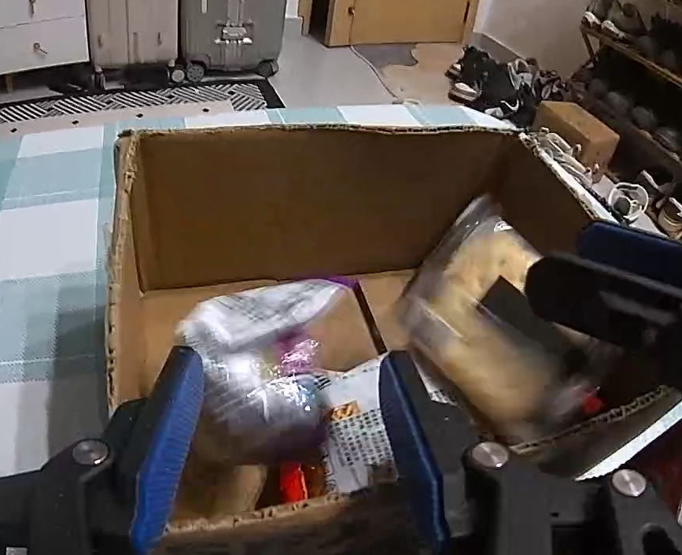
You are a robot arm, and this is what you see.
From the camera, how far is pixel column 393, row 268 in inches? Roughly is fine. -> 11 in
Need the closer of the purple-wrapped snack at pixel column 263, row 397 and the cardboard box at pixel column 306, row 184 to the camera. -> the purple-wrapped snack
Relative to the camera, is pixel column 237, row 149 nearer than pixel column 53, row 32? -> yes
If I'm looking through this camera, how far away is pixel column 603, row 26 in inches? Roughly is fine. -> 52 in
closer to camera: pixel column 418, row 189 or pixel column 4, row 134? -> pixel column 418, row 189
